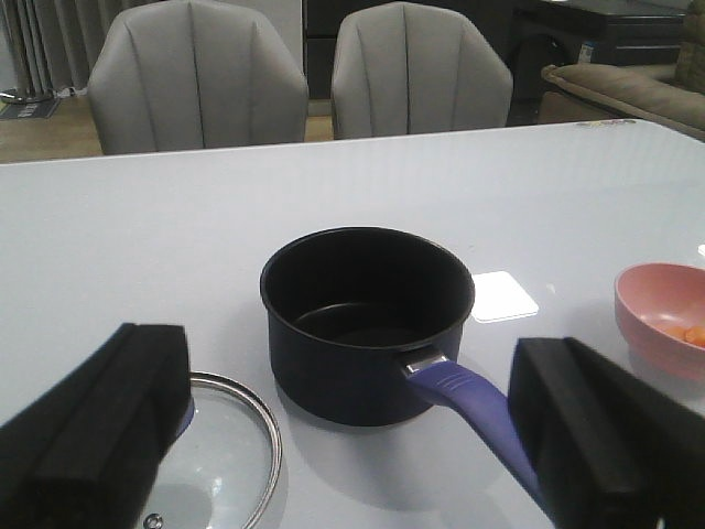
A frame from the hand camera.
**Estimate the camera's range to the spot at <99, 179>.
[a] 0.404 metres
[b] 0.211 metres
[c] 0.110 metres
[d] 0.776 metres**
[d]

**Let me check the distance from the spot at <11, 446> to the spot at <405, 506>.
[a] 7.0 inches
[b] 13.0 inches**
[b]

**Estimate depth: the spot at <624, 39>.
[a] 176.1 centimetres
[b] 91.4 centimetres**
[a]

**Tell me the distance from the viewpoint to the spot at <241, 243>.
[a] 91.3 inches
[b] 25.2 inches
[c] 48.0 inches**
[b]

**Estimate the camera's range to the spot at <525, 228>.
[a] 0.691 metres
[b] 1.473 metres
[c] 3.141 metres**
[a]

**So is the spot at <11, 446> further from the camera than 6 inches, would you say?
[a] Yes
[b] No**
[b]

